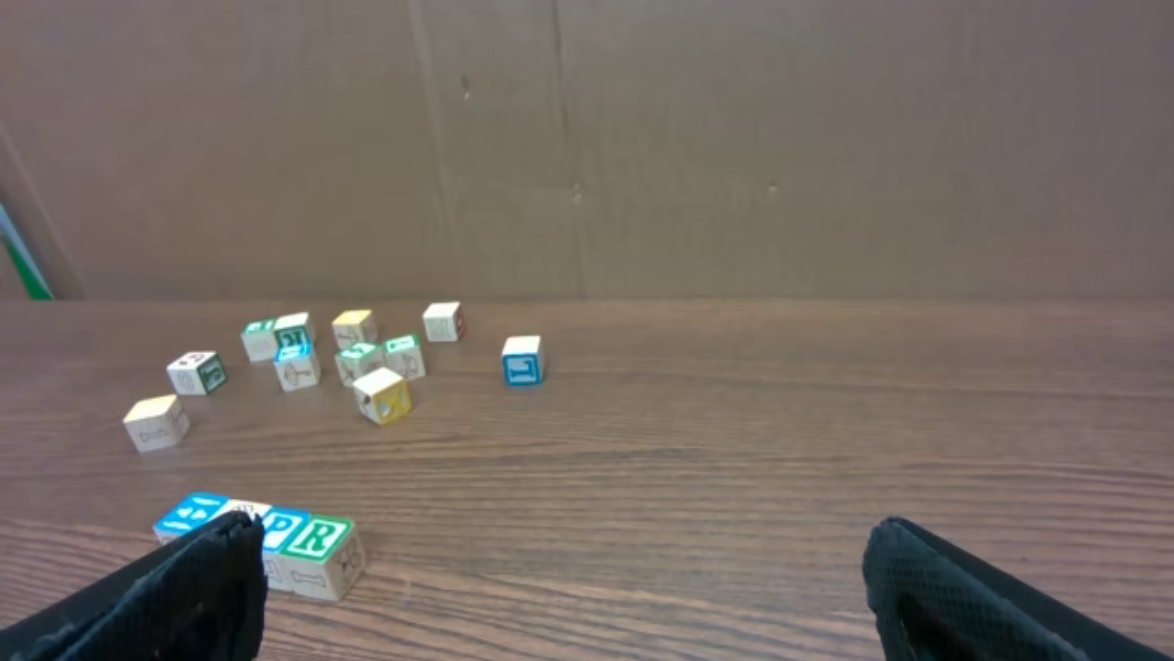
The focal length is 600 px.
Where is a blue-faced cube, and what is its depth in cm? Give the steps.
Location: (523, 366)
Opposite edges: (523, 336), (523, 384)
Apparent size = 384 - 336 = 48 px
Actual size ≈ 4.0 cm
Distance from the camera = focal length × actual size / apparent size = 600 × 4.0 / 48 = 50.0 cm
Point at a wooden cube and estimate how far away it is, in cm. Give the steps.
Location: (156, 423)
Opposite edges: (148, 398), (164, 447)
Apparent size = √((164 - 148)² + (447 - 398)²) = 52 px
Actual size ≈ 4.1 cm
Distance from the camera = focal length × actual size / apparent size = 600 × 4.1 / 52 = 47.3 cm
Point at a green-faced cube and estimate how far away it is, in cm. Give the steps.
Location: (323, 557)
Opposite edges: (294, 592), (353, 527)
Apparent size = √((353 - 294)² + (592 - 527)²) = 88 px
Actual size ≈ 4.7 cm
Distance from the camera = focal length × actual size / apparent size = 600 × 4.7 / 88 = 32.0 cm
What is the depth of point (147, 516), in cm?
39.5
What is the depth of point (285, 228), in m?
0.723
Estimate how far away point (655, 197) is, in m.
0.590
